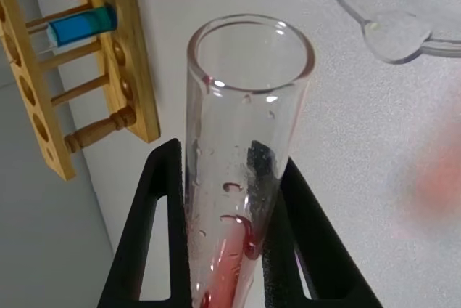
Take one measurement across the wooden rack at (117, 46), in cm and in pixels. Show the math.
Real span ~ 9.4 cm
Edge pixels: (4, 49), (137, 1)
Span in the image = sqrt((137 - 4)**2 + (49 - 1)**2) = 141 px
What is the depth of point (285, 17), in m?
0.213
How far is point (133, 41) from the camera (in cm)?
33.1
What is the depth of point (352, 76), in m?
0.197
